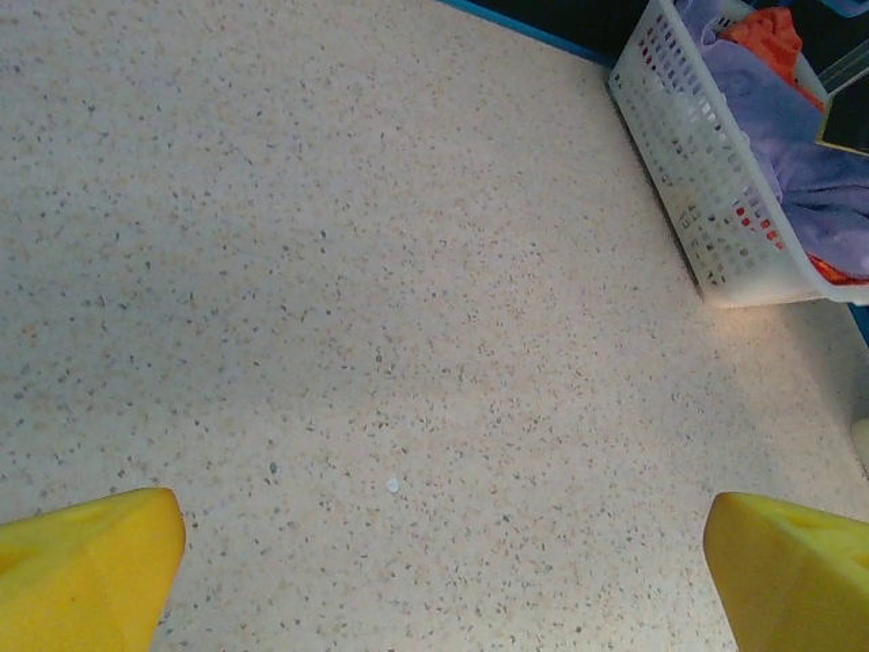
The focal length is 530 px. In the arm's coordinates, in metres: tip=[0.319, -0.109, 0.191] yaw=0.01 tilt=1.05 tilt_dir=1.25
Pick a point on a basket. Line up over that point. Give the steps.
Basket: pixel (750, 261)
Where the gripper would land: (242, 569)
Gap right in the image ≈ 0.347 m
Gap up in the image ≈ 0.242 m
Image right, in the arm's axes = (cos(yaw), sin(yaw)) = (cos(0.01), sin(0.01)) = (1.000, 0.010)
Image up, in the arm's axes = (-sin(yaw), cos(yaw)) = (-0.010, 1.000)
Move = gap right × image right + gap up × image up = 0.347 × (1.000, 0.010) + 0.242 × (-0.010, 1.000) = (0.345, 0.245) m
Target = tip + move = (0.319, -0.109) + (0.345, 0.245) = (0.664, 0.136) m
Distance to move = √(0.345² + 0.245²) = 0.423 m
Lined up before the move (within 0.02 m)? 0.423 ≥ 0.02, so no
